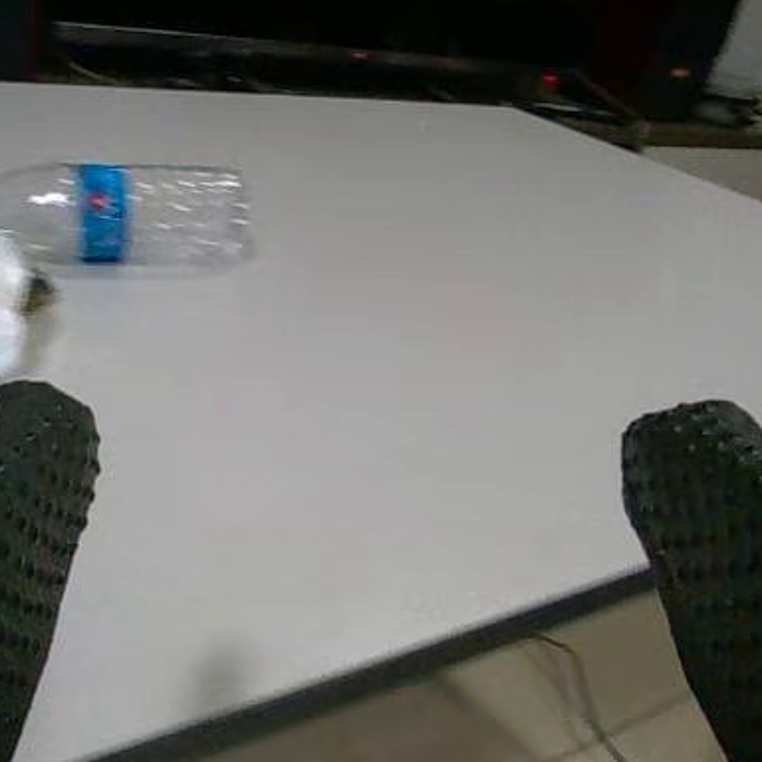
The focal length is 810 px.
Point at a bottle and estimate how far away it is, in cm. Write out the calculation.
Position in the image: (64, 211)
Edges: (107, 260), (109, 165)
Size in the image = √((109 − 107)² + (260 − 165)²) = 95 px
Actual size ≈ 4.8 cm
Depth = focal length × actual size / size in the image = 810 × 4.8 / 95 = 40.9 cm
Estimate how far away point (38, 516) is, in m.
0.08
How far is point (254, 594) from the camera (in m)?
0.24
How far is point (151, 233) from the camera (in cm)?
41.4
